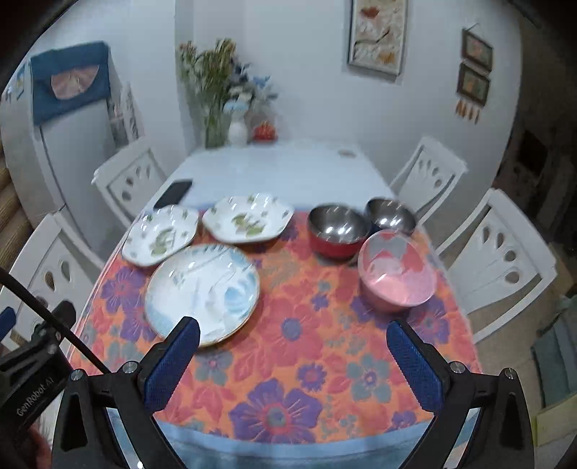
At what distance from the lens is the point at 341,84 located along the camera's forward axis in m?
0.76

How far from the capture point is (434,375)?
61 millimetres

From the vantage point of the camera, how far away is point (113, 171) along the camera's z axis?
19.58 inches

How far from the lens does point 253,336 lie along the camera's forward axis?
0.31 m

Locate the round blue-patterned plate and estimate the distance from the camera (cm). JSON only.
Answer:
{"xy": [202, 292], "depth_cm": 35.3}

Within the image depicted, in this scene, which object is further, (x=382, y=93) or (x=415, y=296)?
(x=382, y=93)

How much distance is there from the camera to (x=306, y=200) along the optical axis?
578 mm

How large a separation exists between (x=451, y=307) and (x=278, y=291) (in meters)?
0.33

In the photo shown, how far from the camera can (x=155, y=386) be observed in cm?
6.2

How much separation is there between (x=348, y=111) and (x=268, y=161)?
49.6cm

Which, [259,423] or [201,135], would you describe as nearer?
[259,423]

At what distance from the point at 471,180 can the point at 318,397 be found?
5.109ft

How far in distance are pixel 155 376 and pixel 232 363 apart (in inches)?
9.49

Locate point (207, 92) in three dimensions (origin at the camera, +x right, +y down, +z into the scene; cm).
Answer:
(-35.9, -70.7, 71.8)

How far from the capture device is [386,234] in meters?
0.37

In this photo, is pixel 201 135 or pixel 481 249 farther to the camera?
pixel 201 135

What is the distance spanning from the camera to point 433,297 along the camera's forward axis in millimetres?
354

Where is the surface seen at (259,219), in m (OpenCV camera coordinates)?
(-0.071, -0.082, 0.496)
